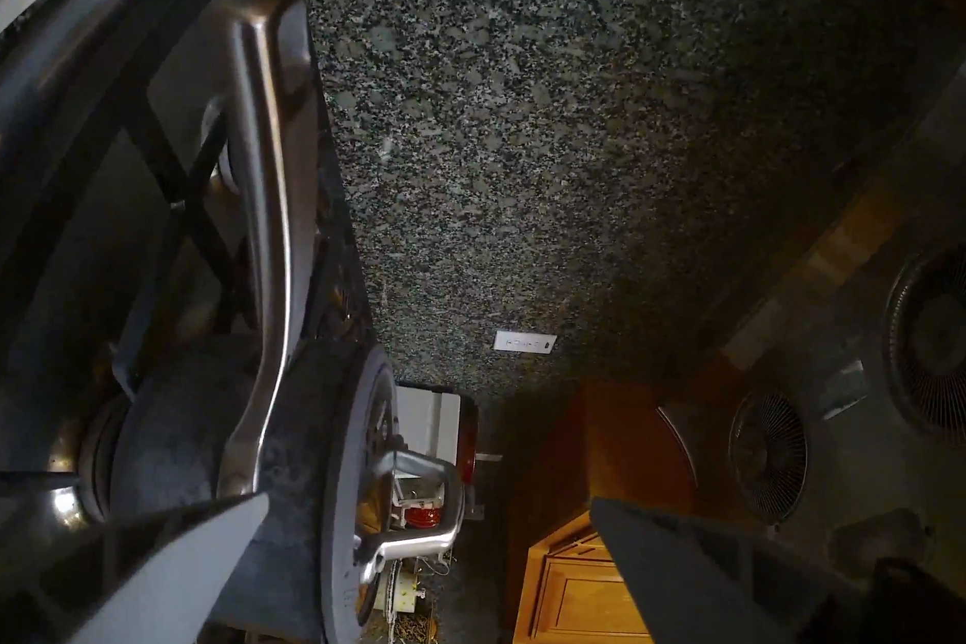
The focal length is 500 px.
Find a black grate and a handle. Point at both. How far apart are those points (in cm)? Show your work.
Black grate: at (767, 439), depth ≈ 72.4 cm
Handle: at (261, 22), depth ≈ 8.0 cm
Gap across the image ≈ 57.7 cm
Depth gap = 72.4 − 8.0 = 64.4 cm
Total distance = √(gap across the image² + depth gap²) = √(57.7² + 64.4²) = 86.5 cm
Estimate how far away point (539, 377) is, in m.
1.104
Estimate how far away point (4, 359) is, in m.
0.140
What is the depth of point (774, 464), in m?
0.705
